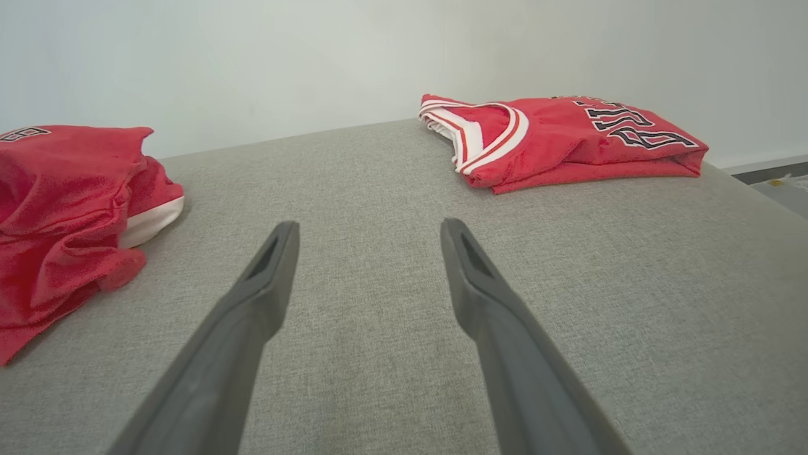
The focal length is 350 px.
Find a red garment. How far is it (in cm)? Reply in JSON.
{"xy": [531, 142], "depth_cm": 28.2}
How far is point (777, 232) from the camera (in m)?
0.225
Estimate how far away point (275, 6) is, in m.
0.514
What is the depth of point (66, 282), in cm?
20.4
